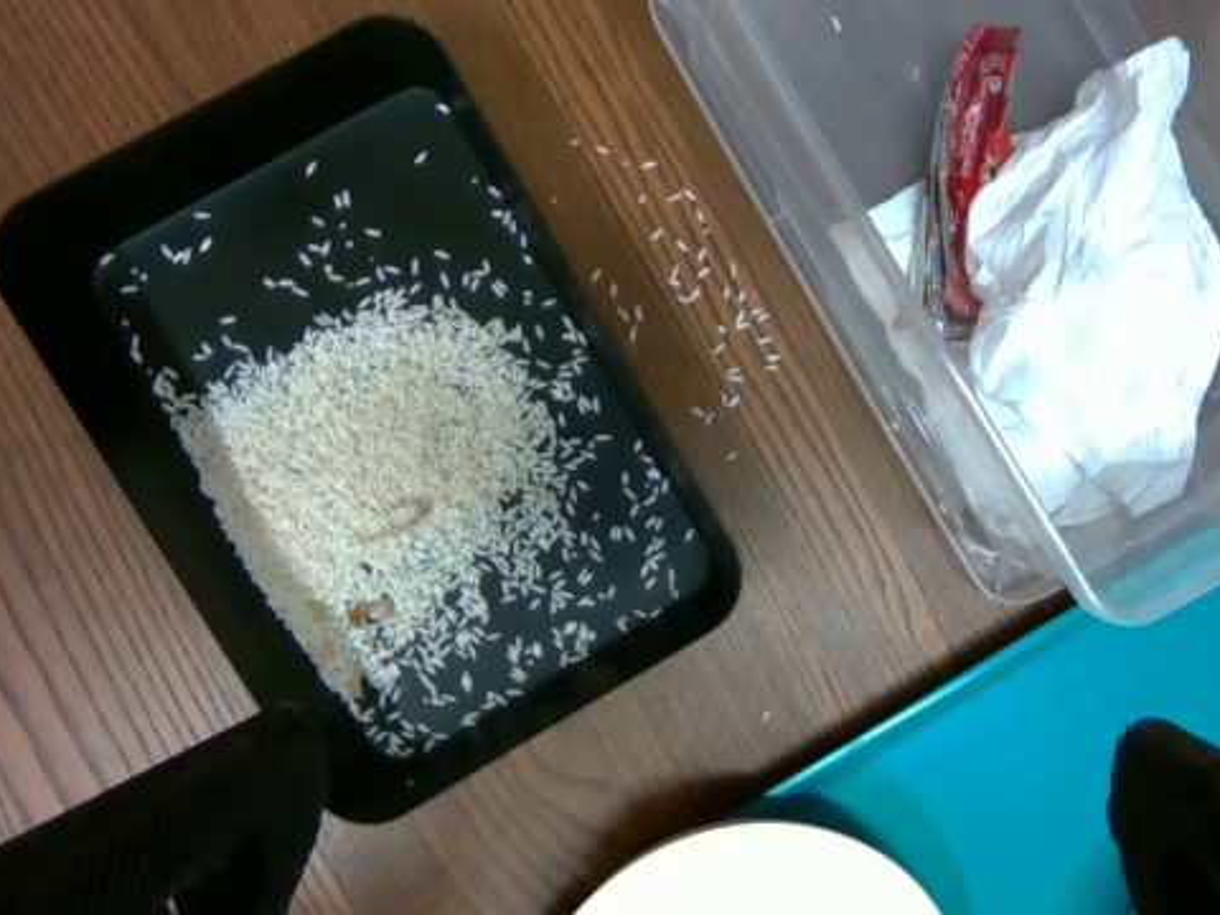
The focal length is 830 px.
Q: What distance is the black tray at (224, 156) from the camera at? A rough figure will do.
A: 328 millimeters
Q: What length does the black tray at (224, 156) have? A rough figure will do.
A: 275 millimeters
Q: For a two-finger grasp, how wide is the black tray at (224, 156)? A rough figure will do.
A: 194 millimeters
